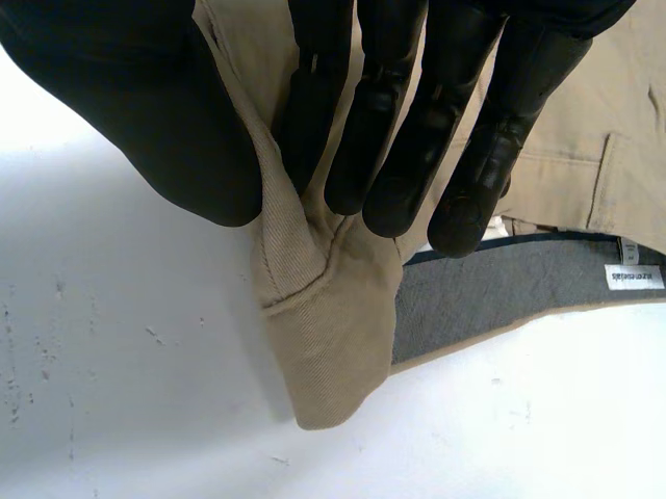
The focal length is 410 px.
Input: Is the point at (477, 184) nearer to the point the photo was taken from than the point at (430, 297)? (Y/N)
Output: Y
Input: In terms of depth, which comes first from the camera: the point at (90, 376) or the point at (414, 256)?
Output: the point at (90, 376)
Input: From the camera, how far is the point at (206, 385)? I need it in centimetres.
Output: 14 centimeters
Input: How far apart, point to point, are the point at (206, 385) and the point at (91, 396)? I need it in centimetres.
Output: 4 centimeters
